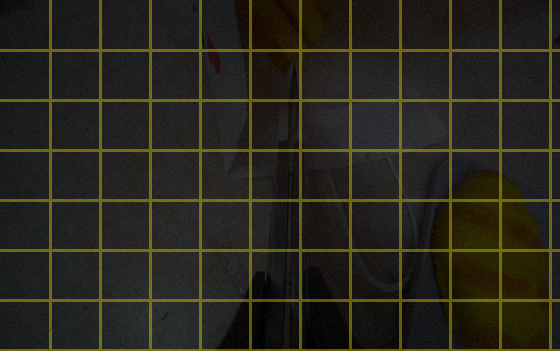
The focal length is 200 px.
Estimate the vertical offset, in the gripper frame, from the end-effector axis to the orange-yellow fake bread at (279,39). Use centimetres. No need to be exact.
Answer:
up by 11 centimeters
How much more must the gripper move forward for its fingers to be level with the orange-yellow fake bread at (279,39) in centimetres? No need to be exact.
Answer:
15 centimeters
